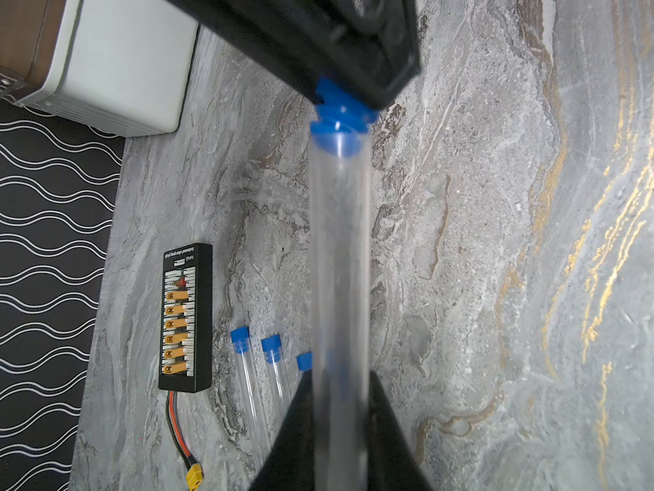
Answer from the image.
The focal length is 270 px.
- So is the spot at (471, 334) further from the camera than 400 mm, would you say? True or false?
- false
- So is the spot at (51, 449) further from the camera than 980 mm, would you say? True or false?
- false
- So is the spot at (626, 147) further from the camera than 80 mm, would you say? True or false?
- true
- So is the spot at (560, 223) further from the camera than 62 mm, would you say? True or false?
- true
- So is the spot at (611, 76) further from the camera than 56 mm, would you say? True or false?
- true
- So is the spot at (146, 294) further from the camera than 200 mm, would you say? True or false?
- true
